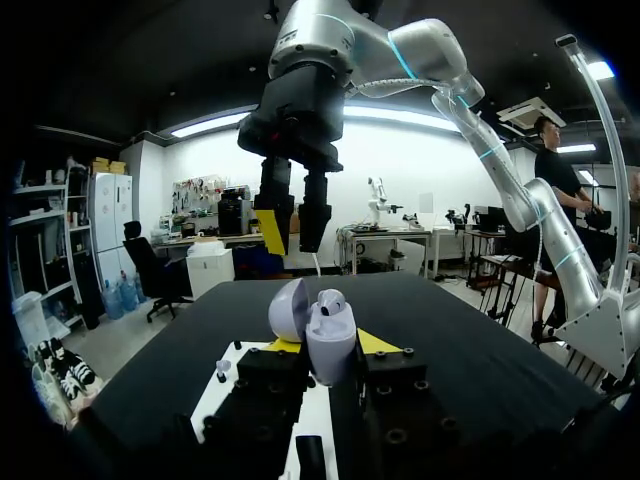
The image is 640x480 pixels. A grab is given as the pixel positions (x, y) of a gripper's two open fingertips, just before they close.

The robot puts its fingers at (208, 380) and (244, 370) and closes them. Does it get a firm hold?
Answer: Yes

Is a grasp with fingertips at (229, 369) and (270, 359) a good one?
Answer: No

